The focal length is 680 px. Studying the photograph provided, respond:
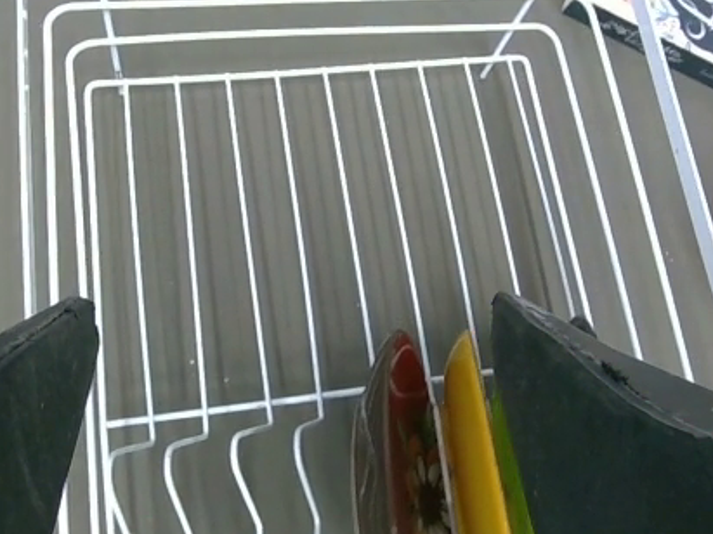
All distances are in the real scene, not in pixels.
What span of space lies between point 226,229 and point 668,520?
12.92 inches

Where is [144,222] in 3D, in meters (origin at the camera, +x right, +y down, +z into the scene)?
(-0.121, -0.025, 0.377)

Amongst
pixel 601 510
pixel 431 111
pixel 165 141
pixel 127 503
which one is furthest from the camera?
pixel 431 111

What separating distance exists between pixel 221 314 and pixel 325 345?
0.061 meters

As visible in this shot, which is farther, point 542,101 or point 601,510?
point 542,101

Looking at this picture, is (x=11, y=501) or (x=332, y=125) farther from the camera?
(x=332, y=125)

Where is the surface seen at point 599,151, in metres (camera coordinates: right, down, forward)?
(0.160, -0.077, 0.461)

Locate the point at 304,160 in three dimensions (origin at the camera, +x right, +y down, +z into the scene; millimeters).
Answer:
(-32, -65, 409)

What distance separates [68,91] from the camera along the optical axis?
0.382m

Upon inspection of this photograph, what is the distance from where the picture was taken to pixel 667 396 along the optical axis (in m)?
0.094

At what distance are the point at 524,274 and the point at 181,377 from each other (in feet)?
0.702

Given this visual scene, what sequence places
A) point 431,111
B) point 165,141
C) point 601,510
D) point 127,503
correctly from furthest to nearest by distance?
point 431,111, point 165,141, point 127,503, point 601,510

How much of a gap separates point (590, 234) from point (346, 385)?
7.34 inches

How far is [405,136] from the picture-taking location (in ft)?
1.406

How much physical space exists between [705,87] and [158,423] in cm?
43.1

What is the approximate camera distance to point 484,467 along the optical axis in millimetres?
259

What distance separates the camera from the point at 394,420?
10.74 inches

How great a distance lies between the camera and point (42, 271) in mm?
358

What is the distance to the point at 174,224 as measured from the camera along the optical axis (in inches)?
15.01

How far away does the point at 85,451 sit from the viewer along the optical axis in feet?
1.130

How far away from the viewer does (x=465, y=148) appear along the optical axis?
0.437 metres

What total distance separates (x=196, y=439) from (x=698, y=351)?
310mm

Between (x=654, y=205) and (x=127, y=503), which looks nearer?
(x=127, y=503)
